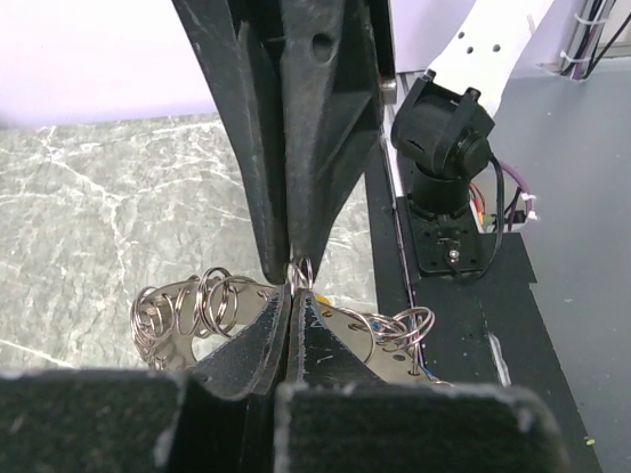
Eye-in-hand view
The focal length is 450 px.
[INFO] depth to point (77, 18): 24.9 inches
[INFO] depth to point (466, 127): 15.4 inches
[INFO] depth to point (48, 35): 25.6 inches
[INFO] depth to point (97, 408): 1.3 inches
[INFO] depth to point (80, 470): 1.2 inches
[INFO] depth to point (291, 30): 5.3 inches
